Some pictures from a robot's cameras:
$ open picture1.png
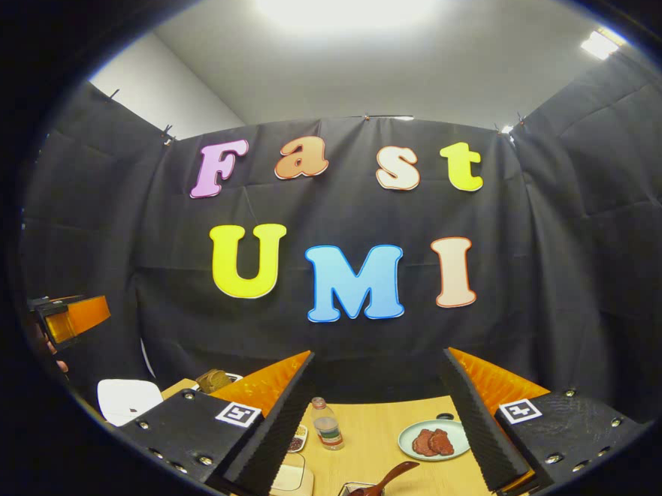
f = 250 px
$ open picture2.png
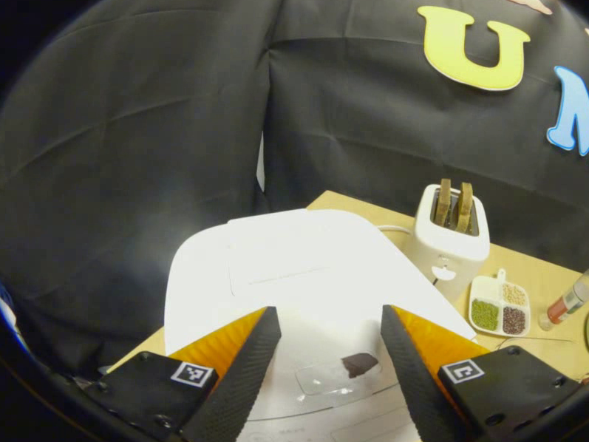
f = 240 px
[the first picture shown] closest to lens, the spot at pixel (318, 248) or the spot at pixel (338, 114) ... The spot at pixel (318, 248).
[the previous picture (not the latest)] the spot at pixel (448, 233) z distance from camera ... 819 mm.
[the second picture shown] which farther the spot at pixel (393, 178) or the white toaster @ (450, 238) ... The spot at pixel (393, 178).
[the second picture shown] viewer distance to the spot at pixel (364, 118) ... 640 mm.
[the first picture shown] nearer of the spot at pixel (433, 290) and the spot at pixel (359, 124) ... The spot at pixel (433, 290).
